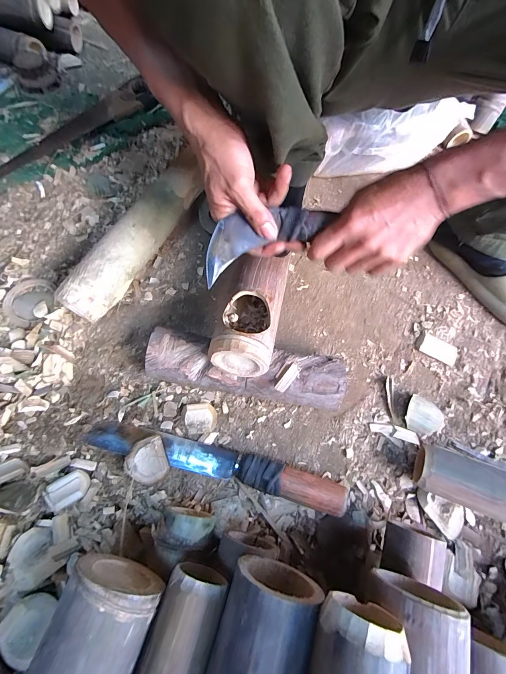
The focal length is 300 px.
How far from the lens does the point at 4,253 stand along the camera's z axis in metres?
0.515

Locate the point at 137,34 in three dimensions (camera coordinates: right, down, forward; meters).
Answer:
(-0.100, -0.263, 0.264)

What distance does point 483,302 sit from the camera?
0.512 m

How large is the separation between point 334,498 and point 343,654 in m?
0.169

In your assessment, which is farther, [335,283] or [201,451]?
[335,283]

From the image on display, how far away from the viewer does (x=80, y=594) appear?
24.5cm

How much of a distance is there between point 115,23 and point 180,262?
0.299 meters

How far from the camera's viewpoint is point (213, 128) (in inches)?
10.85

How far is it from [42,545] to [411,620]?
14.42 inches

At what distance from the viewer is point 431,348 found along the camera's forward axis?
479 mm

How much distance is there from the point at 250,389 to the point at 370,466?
19.5 cm

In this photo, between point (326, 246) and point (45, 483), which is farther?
point (45, 483)

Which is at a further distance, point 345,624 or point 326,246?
point 326,246

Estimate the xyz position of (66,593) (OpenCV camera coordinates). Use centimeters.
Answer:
(-15.5, 21.4, 25.3)

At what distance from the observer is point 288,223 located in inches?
12.61

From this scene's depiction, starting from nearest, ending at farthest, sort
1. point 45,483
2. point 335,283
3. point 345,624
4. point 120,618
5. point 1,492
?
point 345,624, point 120,618, point 1,492, point 45,483, point 335,283

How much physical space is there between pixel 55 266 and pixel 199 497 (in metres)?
0.438

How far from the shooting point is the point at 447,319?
499 millimetres

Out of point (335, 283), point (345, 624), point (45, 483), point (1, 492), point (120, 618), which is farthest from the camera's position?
point (335, 283)

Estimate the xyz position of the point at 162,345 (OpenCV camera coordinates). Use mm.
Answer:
(-124, 11, 419)

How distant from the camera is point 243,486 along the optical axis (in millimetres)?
391

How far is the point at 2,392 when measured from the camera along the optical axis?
405 millimetres

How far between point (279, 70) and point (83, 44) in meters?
0.920
